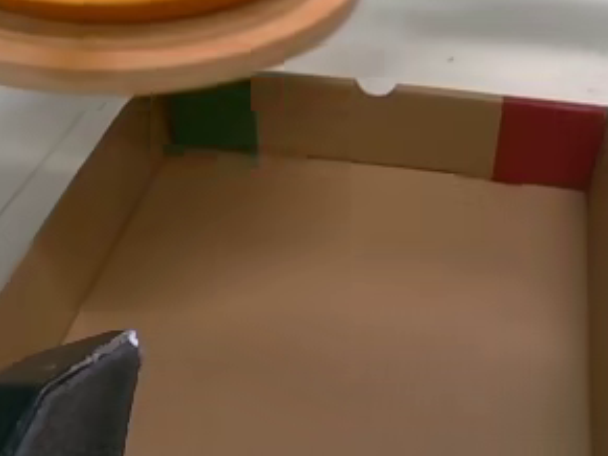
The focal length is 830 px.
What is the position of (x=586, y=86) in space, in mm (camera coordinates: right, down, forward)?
(153, -76, 439)

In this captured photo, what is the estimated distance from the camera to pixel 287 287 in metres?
0.33

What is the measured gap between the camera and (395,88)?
0.35 meters

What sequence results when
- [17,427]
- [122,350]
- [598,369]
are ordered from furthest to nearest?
[598,369] > [122,350] > [17,427]

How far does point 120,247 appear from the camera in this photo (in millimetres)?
355

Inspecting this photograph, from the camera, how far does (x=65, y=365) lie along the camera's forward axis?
8.2cm

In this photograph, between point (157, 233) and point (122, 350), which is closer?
point (122, 350)

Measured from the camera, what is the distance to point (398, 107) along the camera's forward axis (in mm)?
359

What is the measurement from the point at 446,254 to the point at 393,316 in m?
0.04

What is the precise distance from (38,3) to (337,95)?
0.489 ft

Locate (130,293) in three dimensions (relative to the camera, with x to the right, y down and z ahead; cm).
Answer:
(-7.0, 2.7, 33.4)

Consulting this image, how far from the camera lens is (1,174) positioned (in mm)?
397

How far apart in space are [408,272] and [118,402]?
0.828 feet

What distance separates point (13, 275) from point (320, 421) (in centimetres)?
11.8

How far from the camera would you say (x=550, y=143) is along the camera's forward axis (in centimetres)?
35.8

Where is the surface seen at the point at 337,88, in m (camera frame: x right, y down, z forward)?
(0.015, -0.060, 0.359)

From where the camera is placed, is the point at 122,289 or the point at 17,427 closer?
the point at 17,427

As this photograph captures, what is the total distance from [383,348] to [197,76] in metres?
0.12

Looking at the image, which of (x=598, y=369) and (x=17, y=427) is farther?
(x=598, y=369)

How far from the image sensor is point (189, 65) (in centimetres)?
24.5

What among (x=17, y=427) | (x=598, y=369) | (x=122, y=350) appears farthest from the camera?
(x=598, y=369)

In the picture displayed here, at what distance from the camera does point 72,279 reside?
1.067ft

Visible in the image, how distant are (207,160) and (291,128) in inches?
1.76
